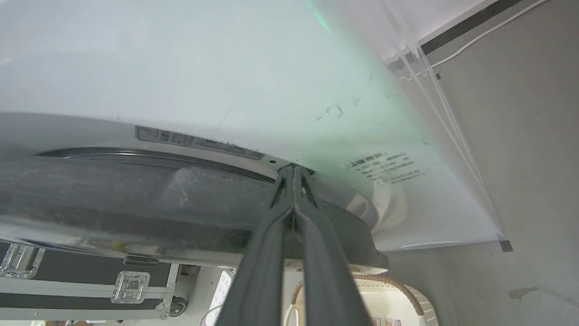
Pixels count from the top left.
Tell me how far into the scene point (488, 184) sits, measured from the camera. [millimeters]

About 452 mm.

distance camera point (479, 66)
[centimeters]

It's roughly 53.7 cm from the lens.

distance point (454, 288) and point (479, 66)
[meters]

It's about 0.529 m.

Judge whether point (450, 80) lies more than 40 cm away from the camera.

Yes

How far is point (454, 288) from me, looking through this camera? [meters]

Approximately 0.436 m.

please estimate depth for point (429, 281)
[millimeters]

Roughly 469 mm.

